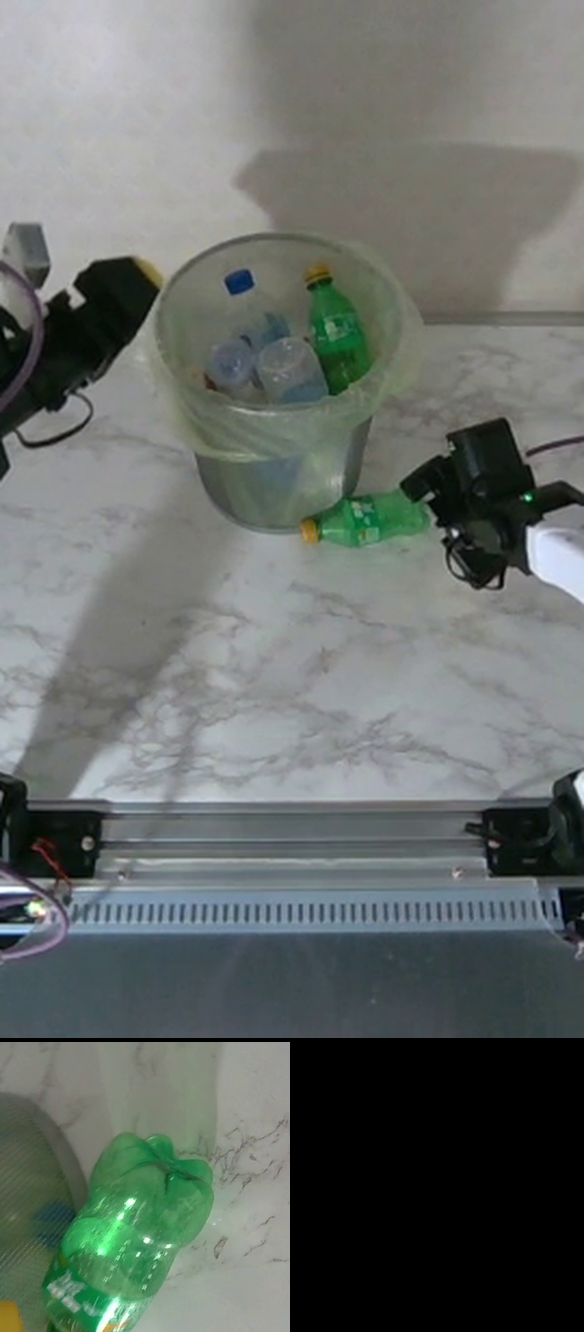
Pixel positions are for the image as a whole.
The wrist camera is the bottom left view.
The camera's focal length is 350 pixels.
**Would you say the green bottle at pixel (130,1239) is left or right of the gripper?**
Left, judging by the image.

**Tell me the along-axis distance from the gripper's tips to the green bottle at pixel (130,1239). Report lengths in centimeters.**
Looks like 6.7 cm.

